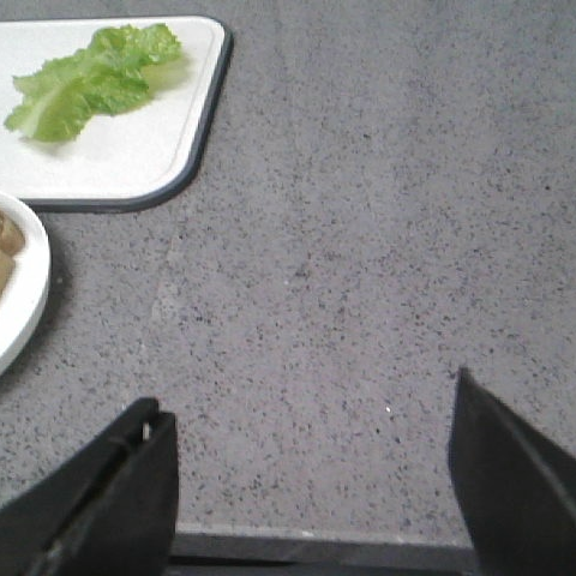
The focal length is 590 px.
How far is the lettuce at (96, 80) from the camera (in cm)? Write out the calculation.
Real size ≈ 14.5 cm
Opposite edges: (10, 129), (174, 37)
Size in pixels = √((174 - 10)² + (129 - 37)²) = 188 px
Distance from the camera = focal length · real size / size in pixels = 590 · 14.5 / 188 = 45.5 cm
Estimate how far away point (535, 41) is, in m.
0.483
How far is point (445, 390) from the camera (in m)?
0.291
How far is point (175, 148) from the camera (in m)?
0.418
